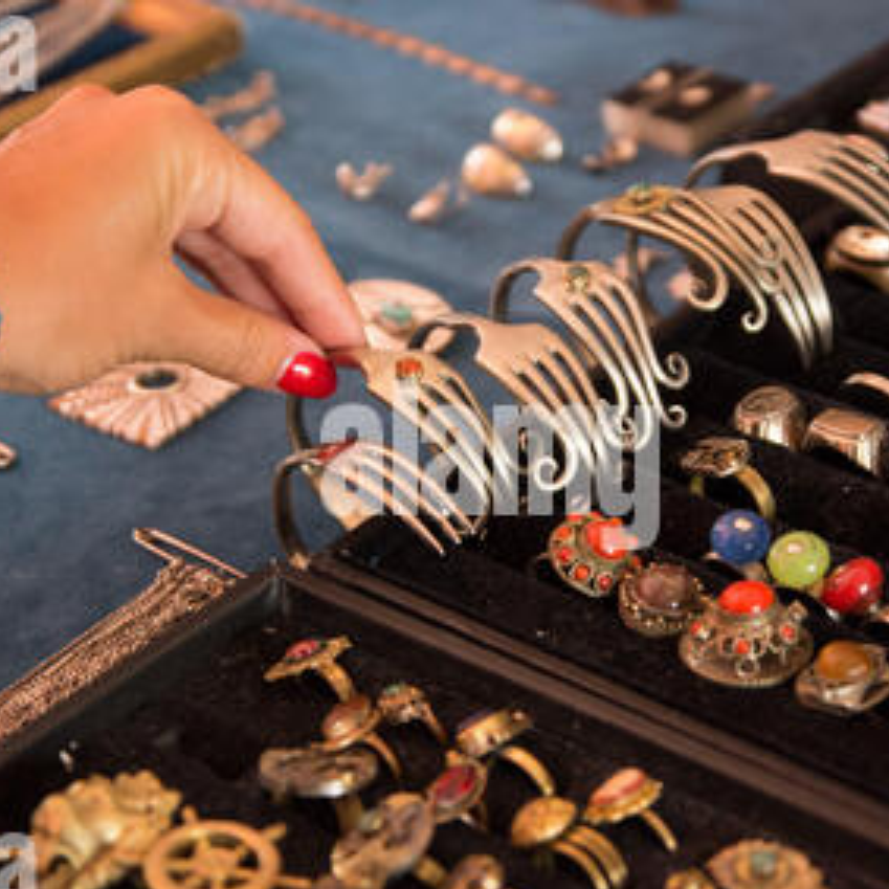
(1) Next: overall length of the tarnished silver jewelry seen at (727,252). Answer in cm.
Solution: approx. 7.3 centimetres
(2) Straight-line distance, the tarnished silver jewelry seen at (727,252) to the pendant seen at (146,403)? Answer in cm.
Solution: approx. 20.3 centimetres
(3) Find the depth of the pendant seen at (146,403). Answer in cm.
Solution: approx. 80.6 centimetres
